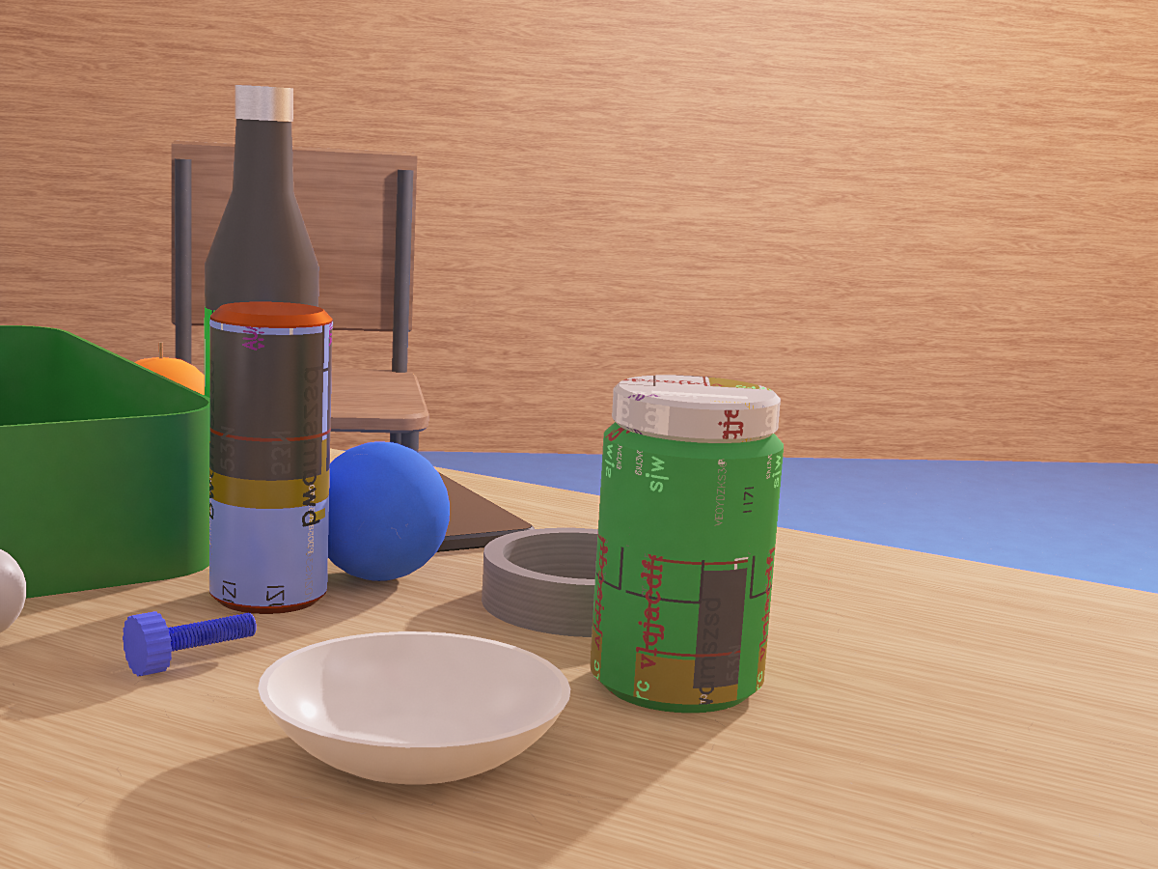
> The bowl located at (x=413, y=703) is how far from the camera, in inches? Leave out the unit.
22.0
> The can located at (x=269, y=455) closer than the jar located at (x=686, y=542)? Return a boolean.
false
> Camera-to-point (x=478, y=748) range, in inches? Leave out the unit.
18.8
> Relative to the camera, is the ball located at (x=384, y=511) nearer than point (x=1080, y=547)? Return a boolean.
true
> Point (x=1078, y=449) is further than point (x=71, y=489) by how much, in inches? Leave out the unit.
149.9
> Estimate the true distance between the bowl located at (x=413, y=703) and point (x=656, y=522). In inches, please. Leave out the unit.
4.5
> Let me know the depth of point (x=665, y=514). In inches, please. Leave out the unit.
21.9
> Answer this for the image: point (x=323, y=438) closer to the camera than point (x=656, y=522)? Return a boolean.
false
